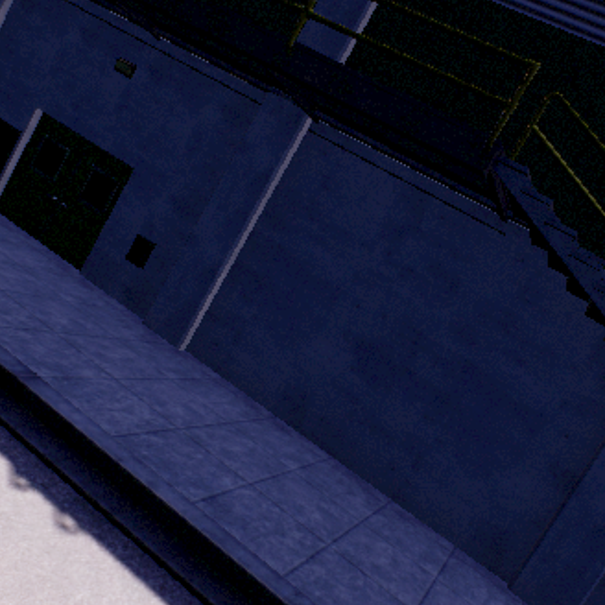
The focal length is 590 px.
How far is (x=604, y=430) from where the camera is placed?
829 centimetres

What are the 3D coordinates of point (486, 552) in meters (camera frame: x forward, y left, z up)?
(8.74, -2.91, -3.95)

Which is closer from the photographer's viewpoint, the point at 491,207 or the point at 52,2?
the point at 491,207

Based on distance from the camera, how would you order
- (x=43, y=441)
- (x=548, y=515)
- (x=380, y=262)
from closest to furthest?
(x=43, y=441) → (x=548, y=515) → (x=380, y=262)

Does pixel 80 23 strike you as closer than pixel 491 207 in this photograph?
No

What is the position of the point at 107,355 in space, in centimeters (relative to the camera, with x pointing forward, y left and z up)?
(917, 284, -83)

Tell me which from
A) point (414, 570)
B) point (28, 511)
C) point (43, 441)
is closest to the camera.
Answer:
point (28, 511)

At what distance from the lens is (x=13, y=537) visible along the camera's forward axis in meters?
4.98

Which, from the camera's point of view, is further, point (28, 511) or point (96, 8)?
point (96, 8)

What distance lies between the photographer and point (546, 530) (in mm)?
8257

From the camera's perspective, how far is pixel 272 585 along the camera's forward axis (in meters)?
5.51

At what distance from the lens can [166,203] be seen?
12.1m

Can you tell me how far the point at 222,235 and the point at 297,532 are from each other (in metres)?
6.03

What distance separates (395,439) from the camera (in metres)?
9.58

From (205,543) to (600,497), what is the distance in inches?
227

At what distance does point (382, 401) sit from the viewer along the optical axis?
976 centimetres

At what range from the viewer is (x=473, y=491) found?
8948 mm

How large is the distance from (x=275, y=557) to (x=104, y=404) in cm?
292

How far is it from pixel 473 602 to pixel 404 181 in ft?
21.7

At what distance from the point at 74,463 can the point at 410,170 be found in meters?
6.87

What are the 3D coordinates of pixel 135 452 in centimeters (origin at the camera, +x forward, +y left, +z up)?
(674, 182, -171)

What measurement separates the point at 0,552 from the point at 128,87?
33.6 feet

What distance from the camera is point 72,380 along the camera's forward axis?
25.3 feet
